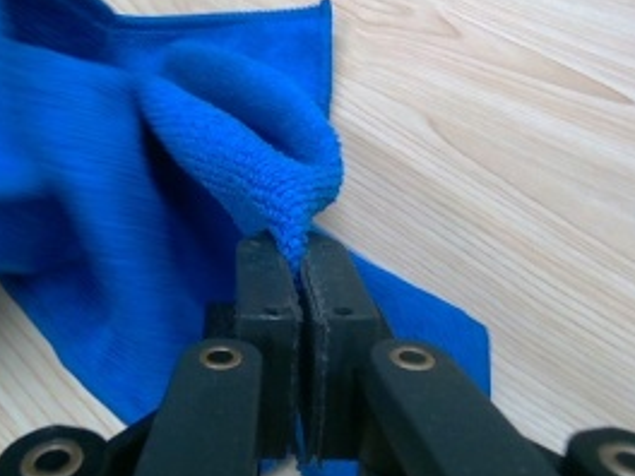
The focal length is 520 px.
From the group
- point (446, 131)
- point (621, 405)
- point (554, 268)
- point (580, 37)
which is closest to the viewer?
point (621, 405)

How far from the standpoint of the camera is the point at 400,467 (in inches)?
2.47

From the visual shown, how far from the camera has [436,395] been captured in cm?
6.3

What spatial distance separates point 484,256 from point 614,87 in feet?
0.312

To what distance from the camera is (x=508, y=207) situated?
0.194 metres

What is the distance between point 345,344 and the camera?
0.249 ft

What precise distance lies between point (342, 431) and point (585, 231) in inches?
5.68

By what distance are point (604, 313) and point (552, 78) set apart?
10.2 cm

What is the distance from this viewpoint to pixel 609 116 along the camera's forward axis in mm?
214

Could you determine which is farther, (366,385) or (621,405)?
(621,405)

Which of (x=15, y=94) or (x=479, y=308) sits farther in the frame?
(x=479, y=308)

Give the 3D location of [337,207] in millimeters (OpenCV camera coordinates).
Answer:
(7, -11, 195)

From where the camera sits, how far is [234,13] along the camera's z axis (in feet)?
0.798

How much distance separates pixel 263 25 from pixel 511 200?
13.3cm

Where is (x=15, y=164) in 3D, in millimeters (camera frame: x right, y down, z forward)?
(-76, -19, 123)

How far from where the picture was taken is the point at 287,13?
9.58 inches

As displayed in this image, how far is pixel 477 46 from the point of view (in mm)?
236

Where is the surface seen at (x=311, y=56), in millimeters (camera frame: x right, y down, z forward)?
(-3, -80, 231)

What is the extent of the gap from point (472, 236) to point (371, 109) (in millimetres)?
68

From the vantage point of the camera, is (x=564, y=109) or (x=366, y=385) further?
(x=564, y=109)

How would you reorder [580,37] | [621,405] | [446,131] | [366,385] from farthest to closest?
[580,37] > [446,131] > [621,405] > [366,385]

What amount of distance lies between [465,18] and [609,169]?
94 mm

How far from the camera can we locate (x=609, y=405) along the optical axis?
16.0 cm
